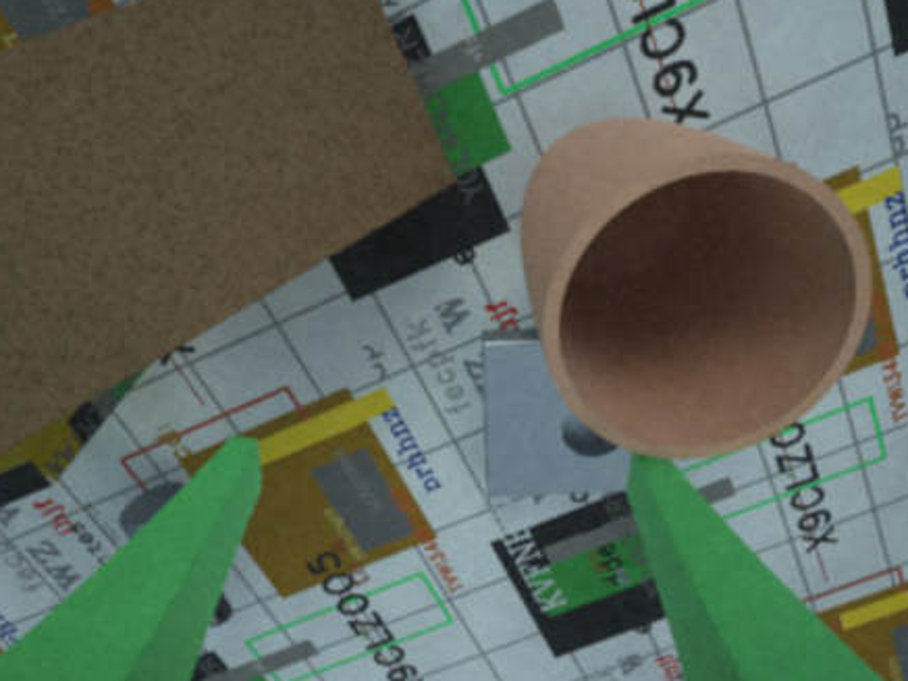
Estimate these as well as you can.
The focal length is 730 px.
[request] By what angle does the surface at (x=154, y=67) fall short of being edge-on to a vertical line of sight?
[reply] 56°.
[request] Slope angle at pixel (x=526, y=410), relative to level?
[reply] 0°.
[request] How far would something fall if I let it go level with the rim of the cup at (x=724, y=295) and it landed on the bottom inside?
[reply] 8.9 cm.
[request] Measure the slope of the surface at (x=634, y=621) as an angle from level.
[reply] 0°.
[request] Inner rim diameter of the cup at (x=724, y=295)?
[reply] 6.0 cm.
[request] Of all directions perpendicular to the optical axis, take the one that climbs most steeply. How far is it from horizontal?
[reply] 25°.
